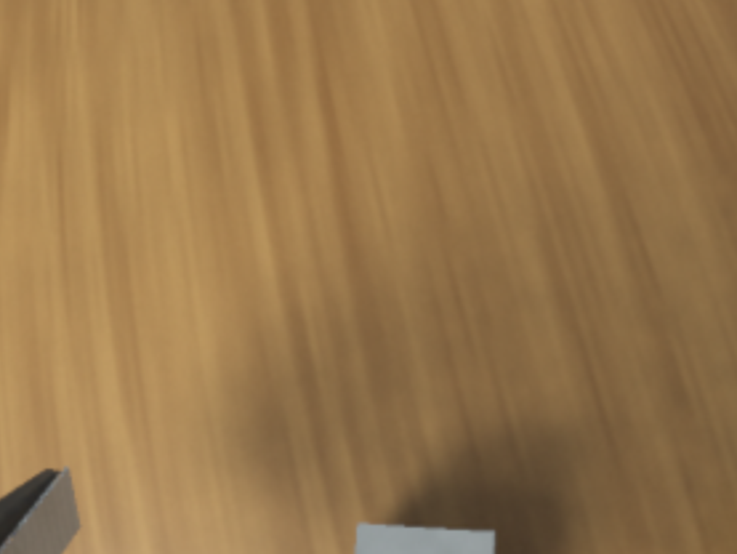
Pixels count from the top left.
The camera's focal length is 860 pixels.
Query: Estimate depth: point (17, 395). (in cm) Digits only.
Result: 16.5
Query: I want to know how far point (730, 379) is from the camera. (in cm) Digits only.
Result: 14.6
Query: the depth at point (658, 488)? (in cm) Digits only.
Result: 14.2
Query: how far point (38, 280) from point (27, 203)
(in cm) Digits only.
Result: 1.9
